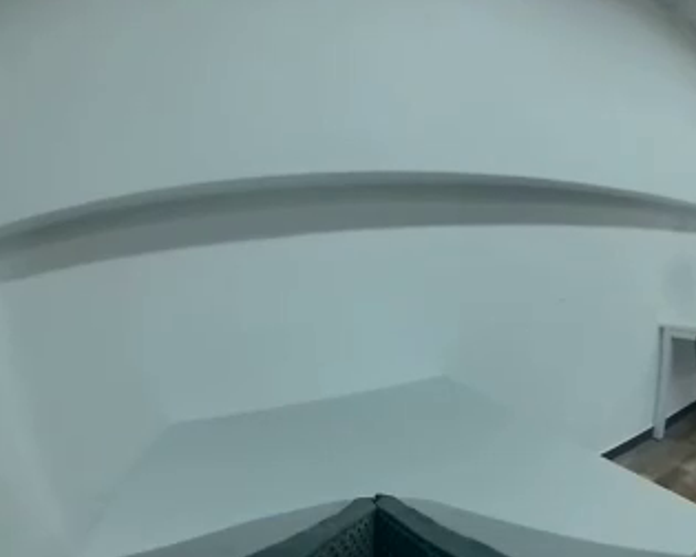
distance from camera to the plain white wall @ [310, 56]?
1. 209.8 cm
2. 103.5 cm
3. 425.1 cm
2
Camera distance of the long ledge @ [354, 206]?
1. 194.7 cm
2. 120.6 cm
2
Depth of the surface at [102, 169] from the viewer?
1. 14.5 cm
2. 26.4 cm
3. 87.9 cm
4. 48.2 cm
3
